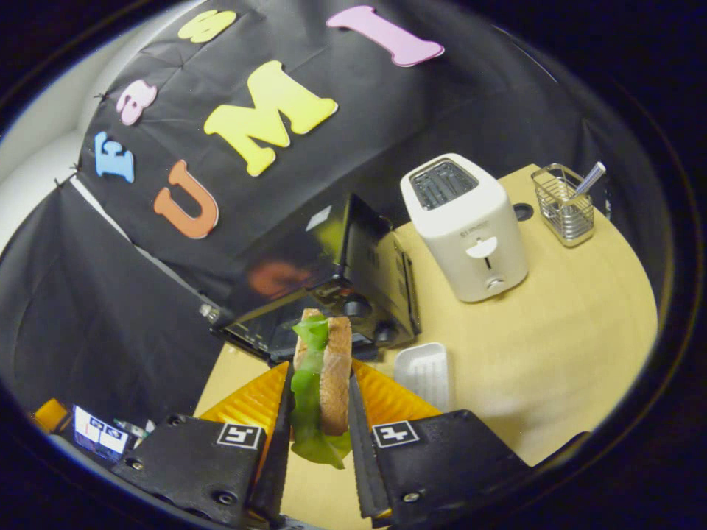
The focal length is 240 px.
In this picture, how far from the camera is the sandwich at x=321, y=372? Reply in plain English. The camera is 11.3cm from the sandwich at x=321, y=372.
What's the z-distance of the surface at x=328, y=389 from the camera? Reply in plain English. Around 10.6cm.
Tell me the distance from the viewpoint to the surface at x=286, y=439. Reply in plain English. I'd estimate 6.4cm.
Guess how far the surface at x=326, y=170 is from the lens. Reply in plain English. The surface at x=326, y=170 sits about 61.4cm away.
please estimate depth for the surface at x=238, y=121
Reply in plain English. Around 51.7cm.
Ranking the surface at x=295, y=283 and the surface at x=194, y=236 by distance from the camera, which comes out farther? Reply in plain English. It's the surface at x=194, y=236.
